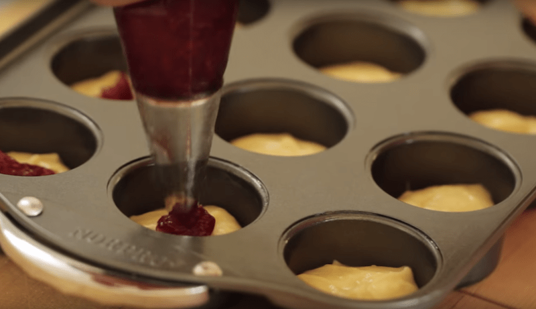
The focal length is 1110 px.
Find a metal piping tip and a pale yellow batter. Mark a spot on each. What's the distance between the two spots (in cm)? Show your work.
Metal piping tip: pixel (180, 142), depth ≈ 35.0 cm
Pale yellow batter: pixel (362, 281), depth ≈ 38.9 cm
Difference in the image plane ≈ 7.7 cm
Depth difference = 38.9 − 35.0 = 3.9 cm
Total distance = √(difference in the image plane² + depth difference²) = √(7.7² + 3.9²) = 8.6 cm
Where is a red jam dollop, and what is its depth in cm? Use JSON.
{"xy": [187, 221], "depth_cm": 38.7}
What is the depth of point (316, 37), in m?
0.54
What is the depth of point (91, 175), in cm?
39.8
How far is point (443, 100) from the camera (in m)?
0.46
